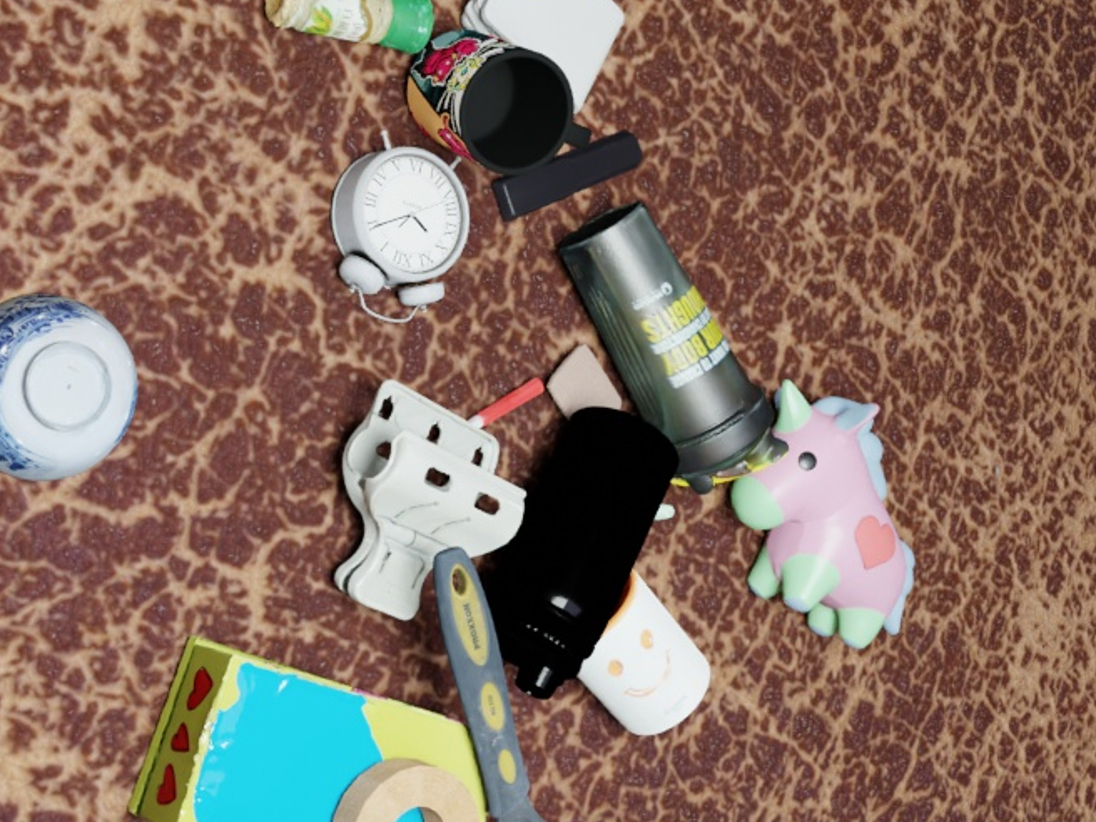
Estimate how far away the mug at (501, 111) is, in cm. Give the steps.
Edges: (406, 101), (573, 101)
Real size parallel to the image plane ≈ 11.4 cm
Apparent size = 573 − 406 = 167 px
Focal length ≈ 1530 px
Distance = focal length × real size / apparent size = 1530 × 11.4 / 167 = 104.4 cm
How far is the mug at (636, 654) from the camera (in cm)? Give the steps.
Edges: (610, 618), (690, 715)
Real size parallel to the image plane ≈ 9.2 cm
Apparent size = √((690 − 610)² + (715 − 618)²) = 126 px
Distance = focal length × real size / apparent size = 1530 × 9.2 / 126 = 111.7 cm
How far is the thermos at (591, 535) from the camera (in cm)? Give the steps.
Edges: (647, 422), (517, 684)
Real size parallel to the image plane ≈ 20.4 cm
Apparent size = √((647 − 517)² + (684 − 422)²) = 292 px
Distance = focal length × real size / apparent size = 1530 × 20.4 / 292 = 106.9 cm
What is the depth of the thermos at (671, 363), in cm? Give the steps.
Edges: (593, 218), (745, 473)
Real size parallel to the image plane ≈ 22.2 cm
Apparent size = √((745 − 593)² + (473 − 218)²) = 297 px
Distance = focal length × real size / apparent size = 1530 × 22.2 / 297 = 114.4 cm
